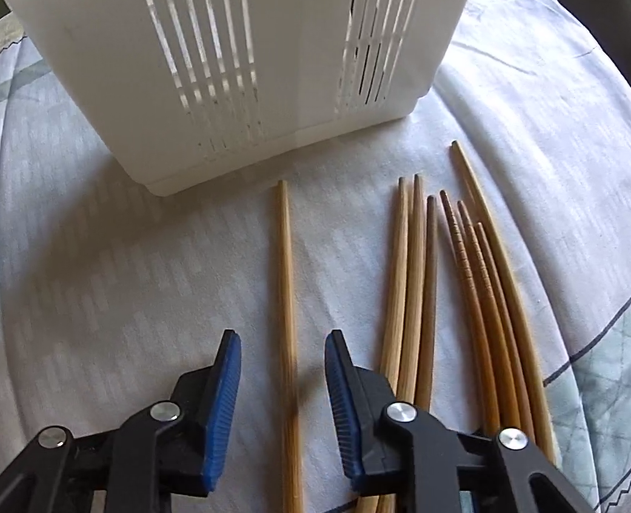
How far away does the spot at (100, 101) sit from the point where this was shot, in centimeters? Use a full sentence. Looking through the camera, the spot at (100, 101) is about 8.5 centimeters away.
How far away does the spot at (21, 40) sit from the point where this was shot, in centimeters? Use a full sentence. Looking through the camera, the spot at (21, 40) is about 18.6 centimeters away.
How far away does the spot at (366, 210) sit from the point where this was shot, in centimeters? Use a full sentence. Looking through the camera, the spot at (366, 210) is about 15.2 centimeters away.
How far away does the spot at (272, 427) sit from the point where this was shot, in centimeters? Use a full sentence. Looking through the camera, the spot at (272, 427) is about 12.4 centimeters away.
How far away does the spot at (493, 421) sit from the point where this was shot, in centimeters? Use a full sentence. Looking through the camera, the spot at (493, 421) is about 12.5 centimeters away.
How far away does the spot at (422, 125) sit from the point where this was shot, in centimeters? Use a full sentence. Looking through the camera, the spot at (422, 125) is about 16.8 centimeters away.
